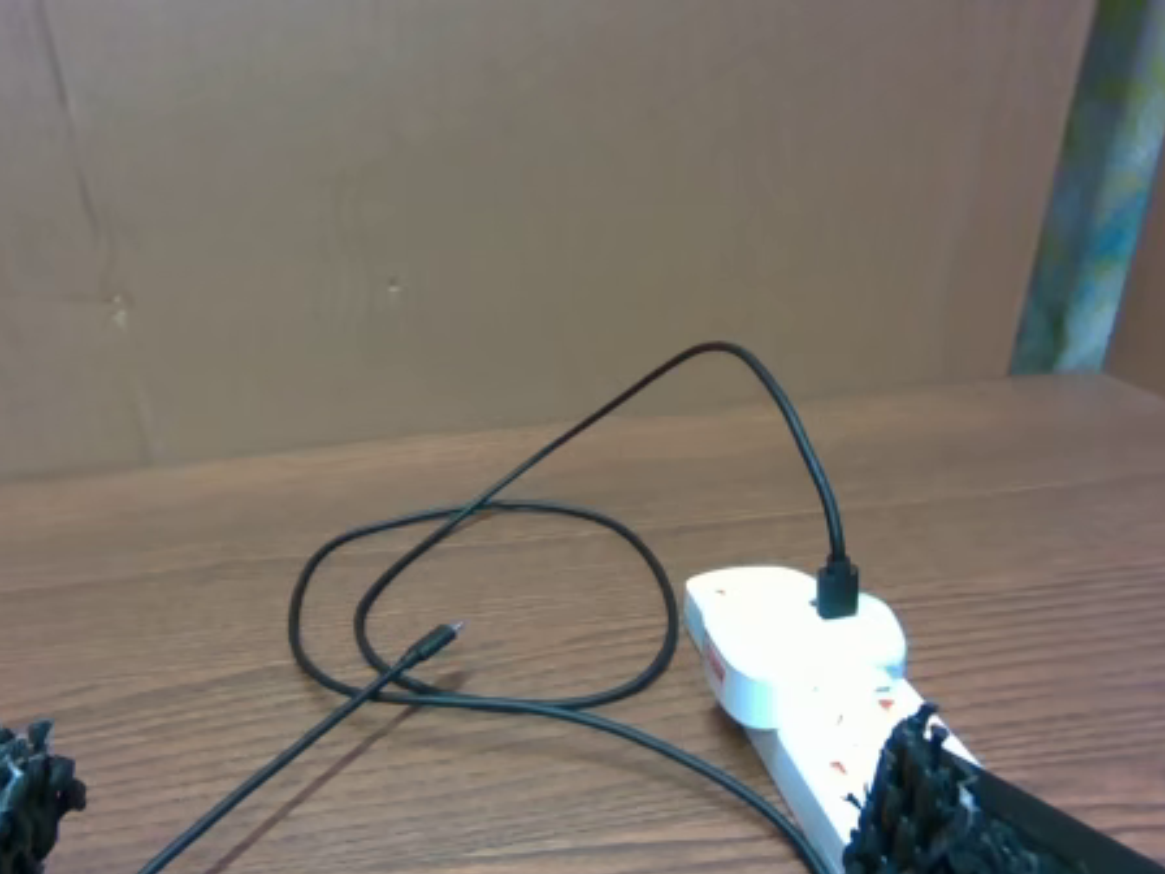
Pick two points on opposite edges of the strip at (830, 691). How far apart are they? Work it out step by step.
True size ~ 6.7 cm
Edges: (752, 742), (907, 642)
Size in pixels = sqrt((907 - 752)**2 + (742 - 642)**2) = 184 px
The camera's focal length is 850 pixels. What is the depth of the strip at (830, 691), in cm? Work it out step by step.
Distance from the camera = focal length * true size / size in pixels = 850 * 6.7 / 184 = 31.0 cm
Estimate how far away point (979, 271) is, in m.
0.612
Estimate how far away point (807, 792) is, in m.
0.284
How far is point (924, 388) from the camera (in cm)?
64.1
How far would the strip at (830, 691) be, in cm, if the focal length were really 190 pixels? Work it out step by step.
Distance from the camera = focal length * true size / size in pixels = 190 * 6.7 / 184 = 6.9 cm
